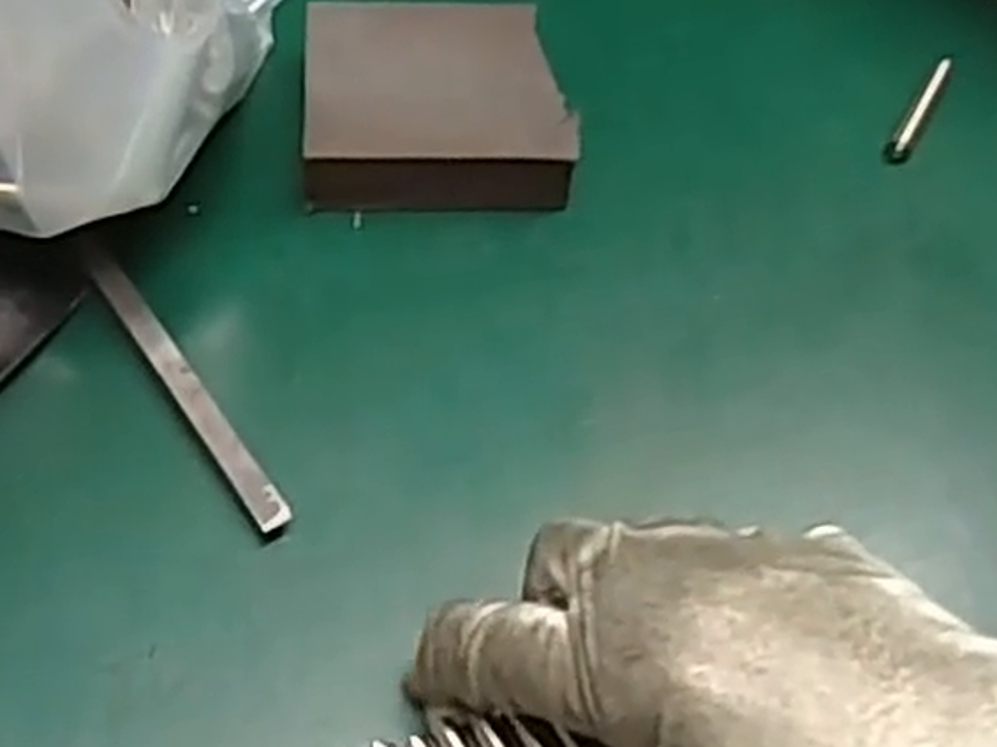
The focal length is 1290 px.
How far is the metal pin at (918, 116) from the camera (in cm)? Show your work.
Edge pixels: (952, 58), (890, 164)
Actual size: about 4.1 cm
Apparent size = sqrt((952 - 890)^2 + (164 - 58)^2) = 123 px
Depth = focal length * actual size / apparent size = 1290 * 4.1 / 123 = 43.0 cm
